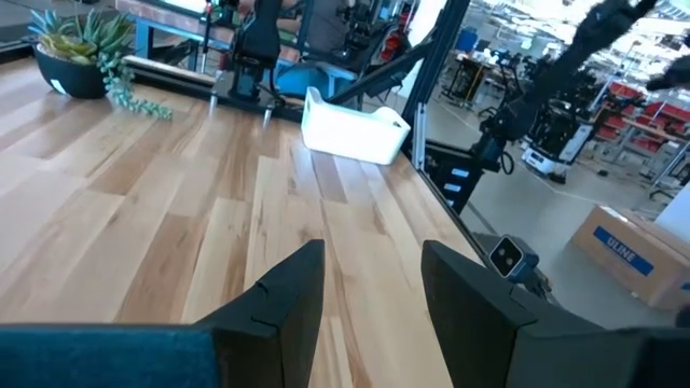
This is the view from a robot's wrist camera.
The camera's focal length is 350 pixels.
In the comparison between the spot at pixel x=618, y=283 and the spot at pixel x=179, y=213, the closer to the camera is the spot at pixel x=179, y=213.
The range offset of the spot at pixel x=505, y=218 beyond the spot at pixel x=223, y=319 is 318 cm.
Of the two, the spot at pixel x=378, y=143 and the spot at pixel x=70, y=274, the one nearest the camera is the spot at pixel x=70, y=274.
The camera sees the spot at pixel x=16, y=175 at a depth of 35 cm.
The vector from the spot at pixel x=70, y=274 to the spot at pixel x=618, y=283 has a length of 354 cm.
